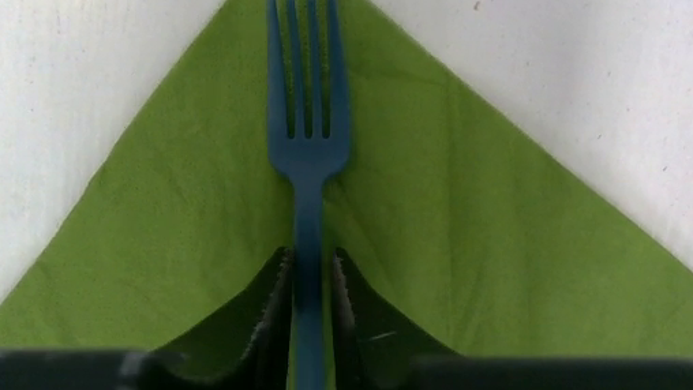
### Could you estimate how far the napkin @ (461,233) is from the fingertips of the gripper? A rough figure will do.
41 millimeters.

